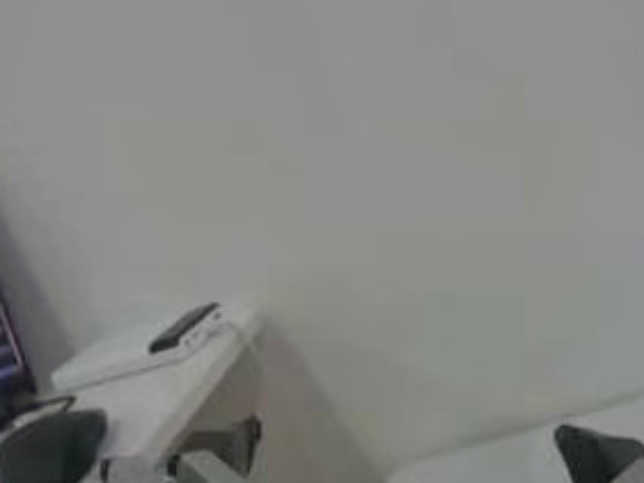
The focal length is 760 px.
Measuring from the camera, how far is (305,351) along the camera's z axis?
2.462 ft

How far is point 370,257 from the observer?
70.9cm

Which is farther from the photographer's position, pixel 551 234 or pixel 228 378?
pixel 228 378

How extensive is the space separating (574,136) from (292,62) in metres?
0.26

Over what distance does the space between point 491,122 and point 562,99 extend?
0.205ft

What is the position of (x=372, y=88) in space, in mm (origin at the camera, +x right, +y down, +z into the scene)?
(46, -135, 668)

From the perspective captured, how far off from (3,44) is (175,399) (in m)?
0.41

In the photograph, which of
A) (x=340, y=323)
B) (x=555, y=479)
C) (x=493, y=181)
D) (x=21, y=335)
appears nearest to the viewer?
(x=555, y=479)

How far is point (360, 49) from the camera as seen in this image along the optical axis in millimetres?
662

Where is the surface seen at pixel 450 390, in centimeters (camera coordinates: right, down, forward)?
(12.5, 14.4, 71.9)

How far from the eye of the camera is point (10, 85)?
76.6cm

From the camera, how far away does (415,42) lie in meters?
0.65

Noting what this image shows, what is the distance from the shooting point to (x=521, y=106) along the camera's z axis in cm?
63.7

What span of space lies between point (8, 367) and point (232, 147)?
1.077 ft

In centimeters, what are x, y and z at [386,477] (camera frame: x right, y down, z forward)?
(6.6, 23.9, 76.0)

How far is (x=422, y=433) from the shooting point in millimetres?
738

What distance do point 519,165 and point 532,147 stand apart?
2.0 centimetres

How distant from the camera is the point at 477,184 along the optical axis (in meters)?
0.66

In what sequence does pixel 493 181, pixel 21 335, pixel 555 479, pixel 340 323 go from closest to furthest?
pixel 555 479 → pixel 493 181 → pixel 340 323 → pixel 21 335

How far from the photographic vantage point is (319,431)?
30.25 inches

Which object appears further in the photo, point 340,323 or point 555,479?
point 340,323

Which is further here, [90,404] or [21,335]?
[21,335]

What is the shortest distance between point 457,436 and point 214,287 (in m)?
0.28
